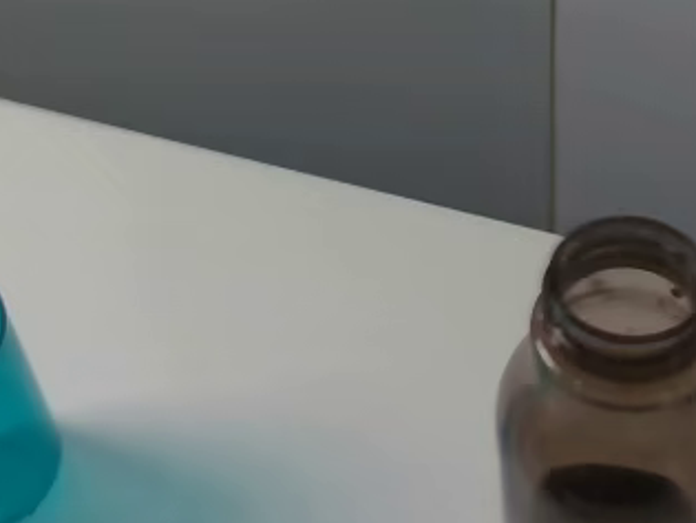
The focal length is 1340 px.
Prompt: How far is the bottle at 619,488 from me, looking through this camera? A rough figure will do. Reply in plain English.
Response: The distance from the camera to the bottle at 619,488 is 0.35 metres.

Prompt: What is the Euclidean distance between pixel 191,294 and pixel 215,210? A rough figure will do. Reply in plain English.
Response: The segment joining pixel 191,294 and pixel 215,210 has a length of 0.05 metres.

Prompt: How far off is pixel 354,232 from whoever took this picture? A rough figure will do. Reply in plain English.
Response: The distance between the lens and pixel 354,232 is 0.63 metres.

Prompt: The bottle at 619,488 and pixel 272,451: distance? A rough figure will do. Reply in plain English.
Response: The bottle at 619,488 and pixel 272,451 are 0.24 metres apart.

